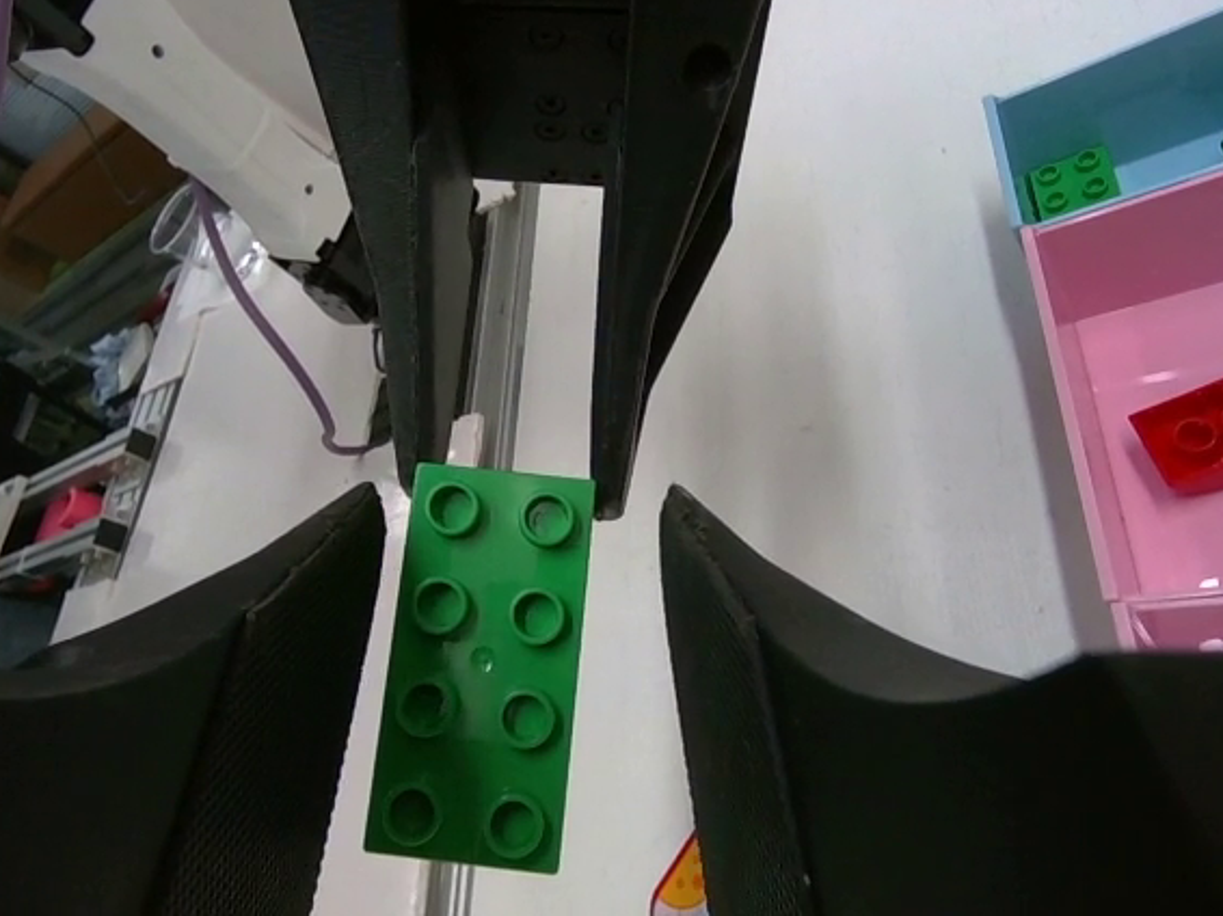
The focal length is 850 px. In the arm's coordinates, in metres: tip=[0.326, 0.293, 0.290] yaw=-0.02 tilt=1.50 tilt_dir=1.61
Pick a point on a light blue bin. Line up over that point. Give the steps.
Light blue bin: pixel (1161, 106)
Where the gripper would land: (520, 504)
Gap right in the image ≈ 0.158 m
Gap up in the image ≈ 0.241 m
Image right, in the arm's axes = (cos(yaw), sin(yaw)) = (cos(-0.02), sin(-0.02)) = (1.000, -0.020)
Image up, in the arm's axes = (-sin(yaw), cos(yaw)) = (0.020, 1.000)
Move = gap right × image right + gap up × image up = 0.158 × (1.000, -0.020) + 0.241 × (0.020, 1.000) = (0.163, 0.238) m
New position = tip + move = (0.326, 0.293) + (0.163, 0.238) = (0.489, 0.531) m
Distance to move = √(0.163² + 0.238²) = 0.288 m
Lined up before moving (within 0.02 m)? 0.288 ≥ 0.02, so no
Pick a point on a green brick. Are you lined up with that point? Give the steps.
Green brick: pixel (485, 668)
Where the gripper would land: (520, 504)
Gap right in the image ≈ -0.003 m
Gap up in the image ≈ -0.029 m
Image right, in the arm's axes = (cos(yaw), sin(yaw)) = (cos(-0.02), sin(-0.02)) = (1.000, -0.020)
Image up, in the arm's axes = (-sin(yaw), cos(yaw)) = (0.020, 1.000)
Move = gap right × image right + gap up × image up = -0.003 × (1.000, -0.020) + (-0.029) × (0.020, 1.000) = (-0.004, -0.029) m
New position = tip + move = (0.326, 0.293) + (-0.004, -0.029) = (0.322, 0.264) m
Distance to move = √((-0.004)² + (-0.029)²) = 0.029 m
Lined up (within 0.02 m)? 0.029 ≥ 0.02, so no
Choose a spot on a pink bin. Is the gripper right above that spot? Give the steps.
Pink bin: pixel (1096, 344)
Where the gripper would land: (520, 504)
Gap right in the image ≈ 0.102 m
Gap up in the image ≈ 0.159 m
Image right, in the arm's axes = (cos(yaw), sin(yaw)) = (cos(-0.02), sin(-0.02)) = (1.000, -0.020)
Image up, in the arm's axes = (-sin(yaw), cos(yaw)) = (0.020, 1.000)
Move = gap right × image right + gap up × image up = 0.102 × (1.000, -0.020) + 0.159 × (0.020, 1.000) = (0.105, 0.157) m
New position = tip + move = (0.326, 0.293) + (0.105, 0.157) = (0.431, 0.450) m
Distance to move = √(0.105² + 0.157²) = 0.189 m
Lined up (within 0.02 m)? 0.189 ≥ 0.02, so no
